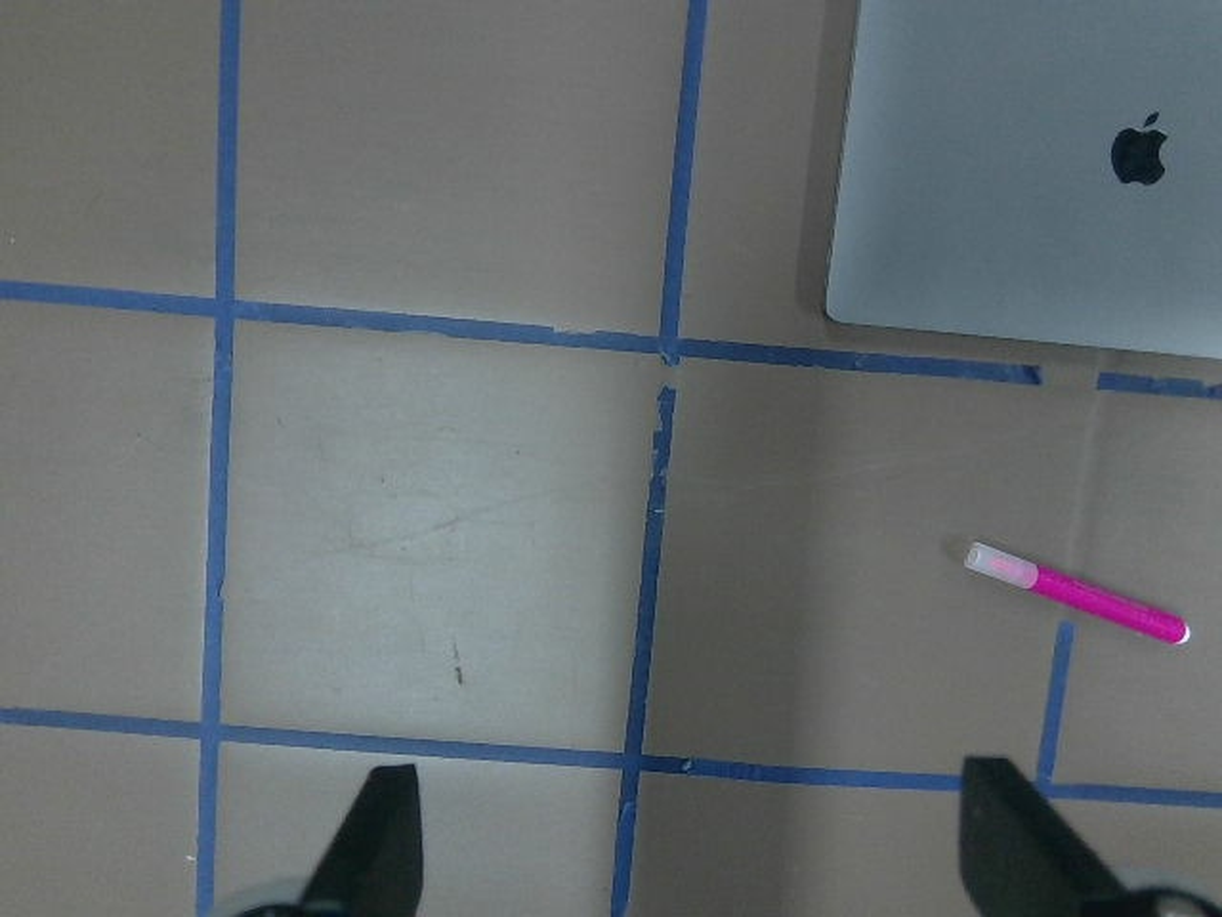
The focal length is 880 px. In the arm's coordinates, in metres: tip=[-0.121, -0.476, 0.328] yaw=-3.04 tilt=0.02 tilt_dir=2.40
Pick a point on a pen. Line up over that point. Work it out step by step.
Pen: at (1075, 595)
Where the gripper would land: (630, 492)
Gap right in the picture ≈ 0.247 m
Gap up in the picture ≈ -0.060 m
Picture right, in the arm's axes = (cos(yaw), sin(yaw)) = (cos(-3.04), sin(-3.04)) = (-0.995, -0.101)
Picture up, in the arm's axes = (-sin(yaw), cos(yaw)) = (0.101, -0.995)
Move = gap right × picture right + gap up × picture up = 0.247 × (-0.995, -0.101) + (-0.060) × (0.101, -0.995) = (-0.252, 0.035) m
Target = tip + move = (-0.121, -0.476) + (-0.252, 0.035) = (-0.373, -0.441) m
Distance to move = √((-0.252)² + 0.035²) = 0.254 m
Already lined up (within 0.02 m)? 0.254 ≥ 0.02, so no
